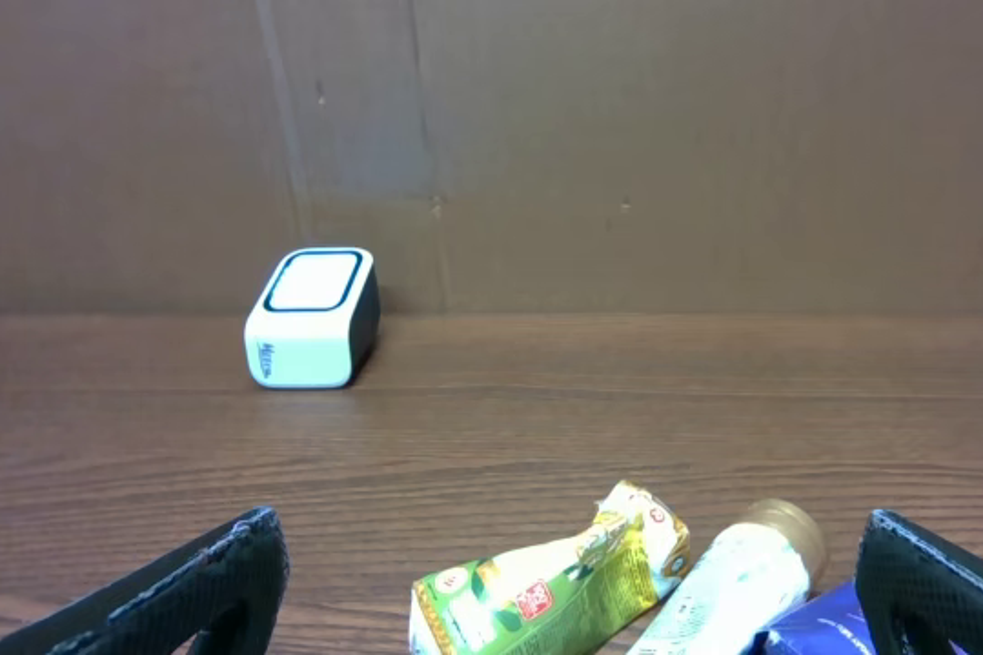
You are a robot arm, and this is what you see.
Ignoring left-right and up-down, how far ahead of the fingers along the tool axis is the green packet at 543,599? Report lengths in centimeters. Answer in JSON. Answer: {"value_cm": 10.8}
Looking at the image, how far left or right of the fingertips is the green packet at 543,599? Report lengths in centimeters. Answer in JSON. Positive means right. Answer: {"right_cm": -1.1}
